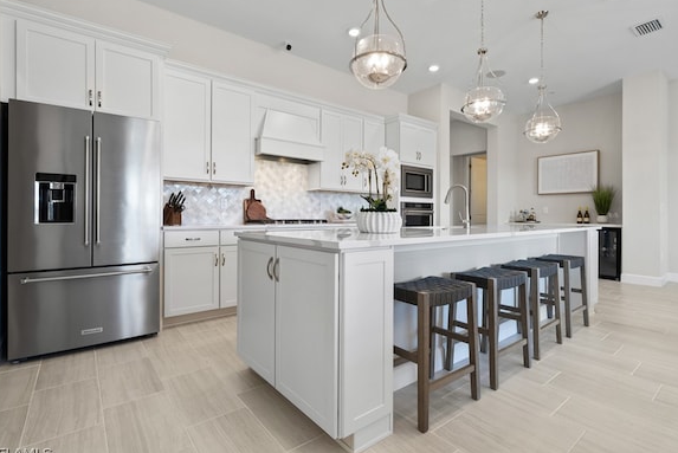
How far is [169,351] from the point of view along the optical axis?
103 inches

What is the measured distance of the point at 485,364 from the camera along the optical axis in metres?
2.31

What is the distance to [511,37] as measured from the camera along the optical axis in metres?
3.87

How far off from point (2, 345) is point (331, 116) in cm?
379

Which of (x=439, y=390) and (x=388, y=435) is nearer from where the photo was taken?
(x=388, y=435)

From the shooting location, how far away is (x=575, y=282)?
354cm

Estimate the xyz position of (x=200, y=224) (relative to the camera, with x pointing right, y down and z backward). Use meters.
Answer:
(-1.52, -0.03, -3.78)

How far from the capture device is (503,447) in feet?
4.91

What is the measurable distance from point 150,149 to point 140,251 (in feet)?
2.73

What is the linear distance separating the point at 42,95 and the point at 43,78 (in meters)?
0.12

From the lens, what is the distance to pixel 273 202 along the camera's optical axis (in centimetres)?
433

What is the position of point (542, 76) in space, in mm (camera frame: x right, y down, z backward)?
(3061, -2263, -4939)

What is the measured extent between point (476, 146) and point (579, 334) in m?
4.91

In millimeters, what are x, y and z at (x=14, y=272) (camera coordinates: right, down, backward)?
(-2164, 304, -2348)

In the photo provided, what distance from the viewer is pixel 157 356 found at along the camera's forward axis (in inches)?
99.8

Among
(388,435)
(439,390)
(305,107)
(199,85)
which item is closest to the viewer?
(388,435)

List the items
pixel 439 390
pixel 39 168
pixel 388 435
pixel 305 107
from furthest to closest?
pixel 305 107, pixel 39 168, pixel 439 390, pixel 388 435

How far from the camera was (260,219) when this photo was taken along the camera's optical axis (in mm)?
4049

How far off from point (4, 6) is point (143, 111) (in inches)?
39.2

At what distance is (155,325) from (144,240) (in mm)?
720

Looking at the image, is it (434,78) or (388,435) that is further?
(434,78)

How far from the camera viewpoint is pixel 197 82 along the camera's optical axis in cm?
342

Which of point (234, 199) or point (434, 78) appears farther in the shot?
point (434, 78)
